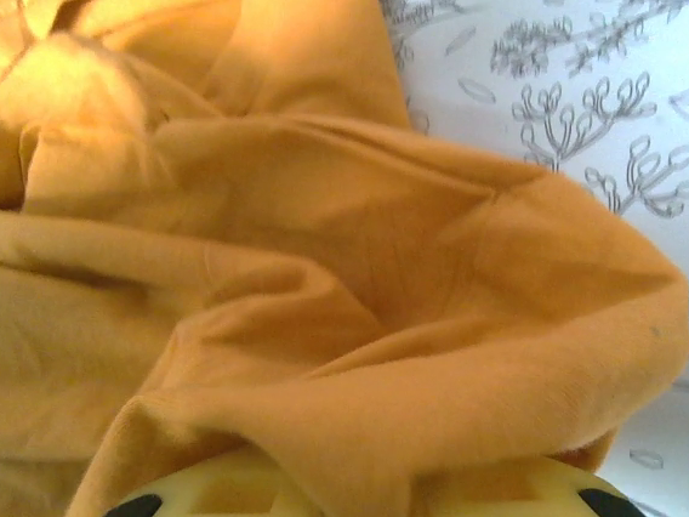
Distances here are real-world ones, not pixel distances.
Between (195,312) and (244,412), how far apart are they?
0.077 meters

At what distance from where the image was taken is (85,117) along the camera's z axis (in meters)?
0.170

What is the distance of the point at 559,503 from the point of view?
6.0 centimetres

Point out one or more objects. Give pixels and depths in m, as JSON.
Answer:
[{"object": "t-shirt", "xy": [370, 455], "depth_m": 0.065}]

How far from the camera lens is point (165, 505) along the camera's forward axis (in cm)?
6.3

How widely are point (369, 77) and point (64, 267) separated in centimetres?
11.9

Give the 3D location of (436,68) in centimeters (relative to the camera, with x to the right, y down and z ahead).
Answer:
(3.0, -6.2, 15.2)

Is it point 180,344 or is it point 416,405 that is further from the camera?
point 180,344

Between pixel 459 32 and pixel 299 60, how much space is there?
0.171ft

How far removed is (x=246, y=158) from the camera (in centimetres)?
13.3

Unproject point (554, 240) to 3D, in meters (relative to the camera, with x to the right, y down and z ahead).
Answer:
(0.047, -0.004, 0.103)

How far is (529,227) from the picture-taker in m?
0.106

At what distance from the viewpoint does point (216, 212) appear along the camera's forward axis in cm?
14.8

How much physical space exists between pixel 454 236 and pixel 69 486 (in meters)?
0.148

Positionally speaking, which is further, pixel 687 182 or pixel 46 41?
pixel 46 41

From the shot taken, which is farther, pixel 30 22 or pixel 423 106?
pixel 30 22

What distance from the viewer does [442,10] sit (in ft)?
0.504

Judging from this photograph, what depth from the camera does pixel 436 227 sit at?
0.119 m
